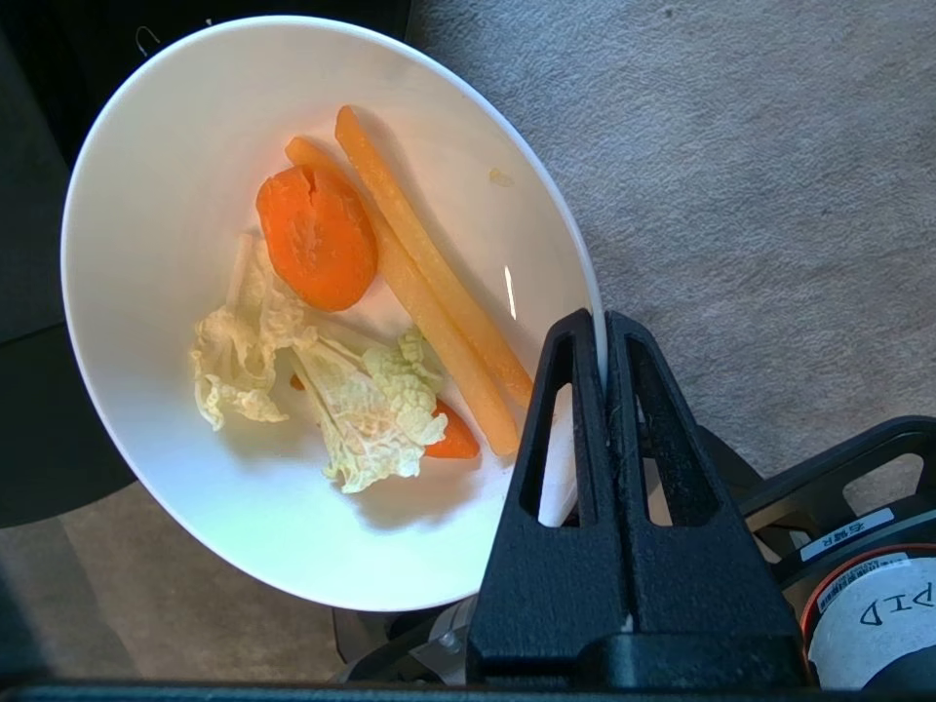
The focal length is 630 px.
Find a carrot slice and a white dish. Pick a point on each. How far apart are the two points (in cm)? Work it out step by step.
Carrot slice: pixel (314, 220), depth ≈ 14.9 cm
White dish: pixel (149, 227), depth ≈ 14.4 cm
Difference in the image plane ≈ 3.6 cm
Depth difference = 14.9 - 14.4 = 0.5 cm
Distance = √(difference in the image plane² + depth difference²) = √(3.6² + 0.5²) = 3.6 cm
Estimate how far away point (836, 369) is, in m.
0.755
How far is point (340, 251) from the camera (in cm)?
15.1
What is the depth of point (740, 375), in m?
0.781
